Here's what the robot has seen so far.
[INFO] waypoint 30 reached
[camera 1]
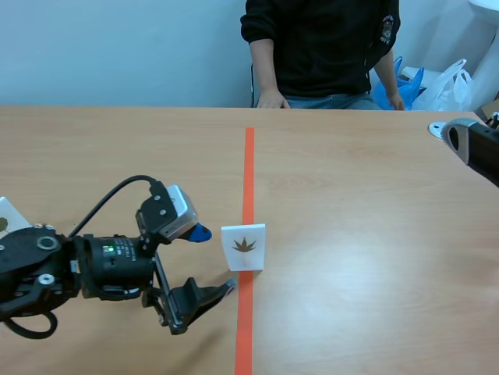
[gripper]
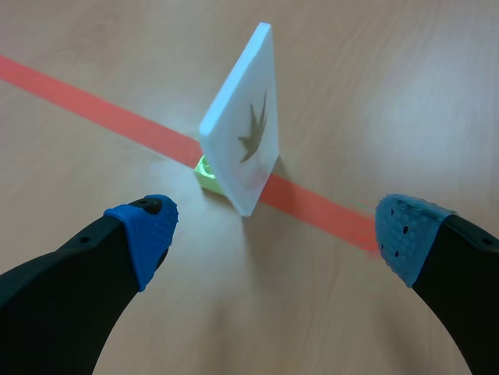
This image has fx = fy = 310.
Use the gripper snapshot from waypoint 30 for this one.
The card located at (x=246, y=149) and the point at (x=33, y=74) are 21 cm apart.
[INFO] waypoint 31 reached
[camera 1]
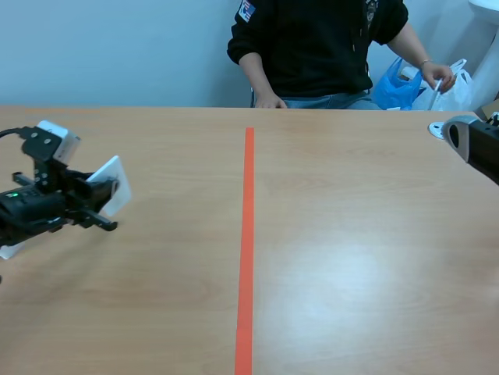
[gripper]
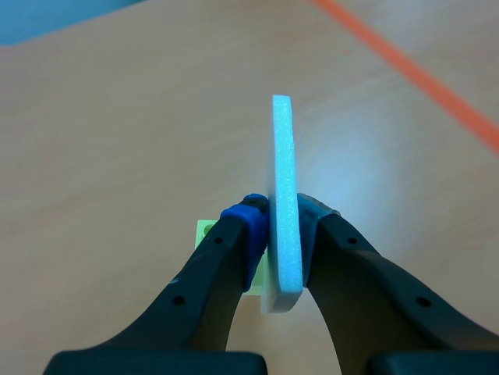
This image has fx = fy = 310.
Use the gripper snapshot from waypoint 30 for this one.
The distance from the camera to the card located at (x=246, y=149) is 13 cm.
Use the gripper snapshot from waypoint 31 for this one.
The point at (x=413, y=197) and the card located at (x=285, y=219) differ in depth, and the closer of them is the card located at (x=285, y=219).
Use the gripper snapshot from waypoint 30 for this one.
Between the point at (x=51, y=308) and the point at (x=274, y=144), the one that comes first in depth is the point at (x=51, y=308).
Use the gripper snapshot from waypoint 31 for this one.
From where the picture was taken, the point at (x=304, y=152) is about 23 cm away.
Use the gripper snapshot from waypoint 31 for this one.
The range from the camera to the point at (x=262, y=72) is 28 cm.
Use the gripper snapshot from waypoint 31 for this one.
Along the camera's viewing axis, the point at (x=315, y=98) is 26 cm out.
